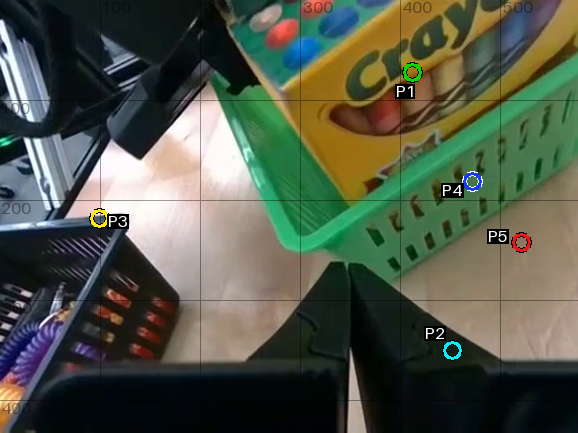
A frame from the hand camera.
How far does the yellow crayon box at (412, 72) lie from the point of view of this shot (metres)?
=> 0.091 meters.
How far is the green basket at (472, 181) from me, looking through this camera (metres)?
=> 0.113 meters.
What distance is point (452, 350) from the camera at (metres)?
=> 0.059 meters.
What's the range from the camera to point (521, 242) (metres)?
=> 0.124 meters.
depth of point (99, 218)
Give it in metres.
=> 0.165 meters.
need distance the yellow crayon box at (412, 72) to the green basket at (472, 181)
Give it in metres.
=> 0.041 meters.
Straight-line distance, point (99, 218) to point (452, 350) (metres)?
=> 0.149 meters.
